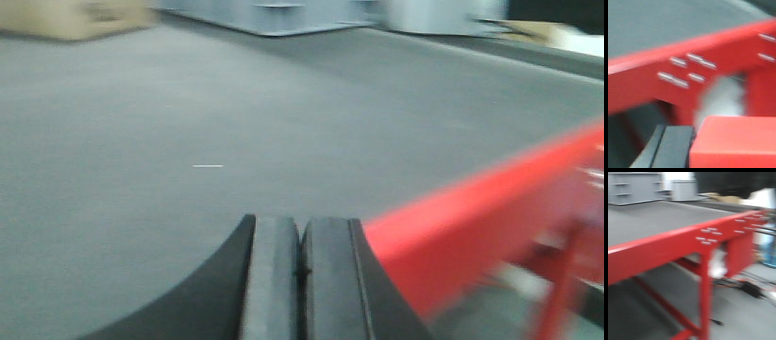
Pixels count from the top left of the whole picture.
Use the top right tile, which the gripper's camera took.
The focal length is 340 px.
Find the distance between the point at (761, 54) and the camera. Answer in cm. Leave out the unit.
79.6

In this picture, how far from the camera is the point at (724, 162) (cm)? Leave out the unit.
9.2

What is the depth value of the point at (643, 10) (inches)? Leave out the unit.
36.2

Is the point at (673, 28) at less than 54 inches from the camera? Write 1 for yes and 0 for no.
1

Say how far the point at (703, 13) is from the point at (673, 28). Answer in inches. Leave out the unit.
4.7

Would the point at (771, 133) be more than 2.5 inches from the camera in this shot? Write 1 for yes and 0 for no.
1

